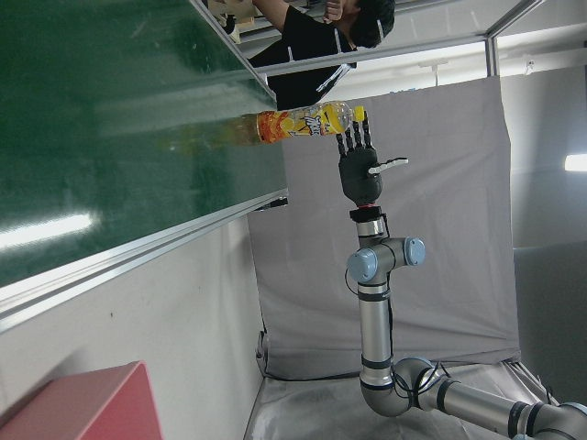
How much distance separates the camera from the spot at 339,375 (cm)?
153
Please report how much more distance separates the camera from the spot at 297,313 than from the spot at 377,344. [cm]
51
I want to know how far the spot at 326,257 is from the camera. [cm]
154
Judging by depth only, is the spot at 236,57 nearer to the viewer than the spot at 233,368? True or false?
true
